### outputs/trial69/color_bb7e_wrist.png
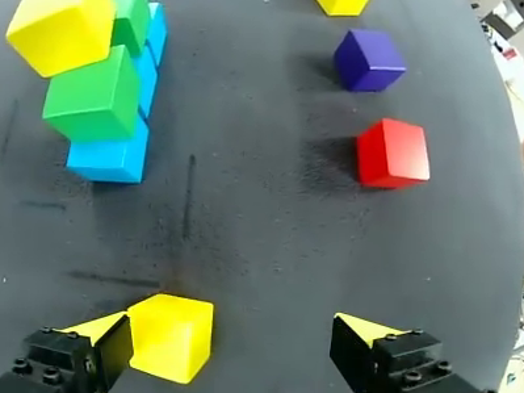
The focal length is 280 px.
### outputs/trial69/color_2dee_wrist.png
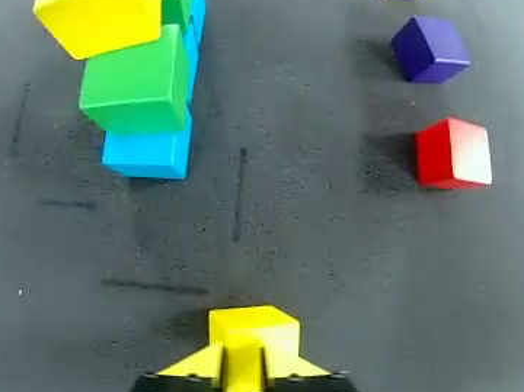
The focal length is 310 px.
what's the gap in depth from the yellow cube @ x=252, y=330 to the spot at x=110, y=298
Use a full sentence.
From the camera, the spot at x=110, y=298 is more distant than the yellow cube @ x=252, y=330 by 29 millimeters.
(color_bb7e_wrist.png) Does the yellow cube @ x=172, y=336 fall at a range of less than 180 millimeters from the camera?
Yes
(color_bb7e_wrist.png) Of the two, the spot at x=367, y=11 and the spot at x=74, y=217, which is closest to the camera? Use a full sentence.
Measured from the camera, the closer of the spot at x=367, y=11 and the spot at x=74, y=217 is the spot at x=74, y=217.
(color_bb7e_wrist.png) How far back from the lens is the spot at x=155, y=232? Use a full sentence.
The distance from the camera to the spot at x=155, y=232 is 131 millimeters.
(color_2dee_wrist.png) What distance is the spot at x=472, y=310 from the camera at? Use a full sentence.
The spot at x=472, y=310 appears at a camera distance of 148 millimeters.
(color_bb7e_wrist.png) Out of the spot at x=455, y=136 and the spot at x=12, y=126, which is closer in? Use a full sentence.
Between the spot at x=455, y=136 and the spot at x=12, y=126, the one closer to the camera is the spot at x=12, y=126.
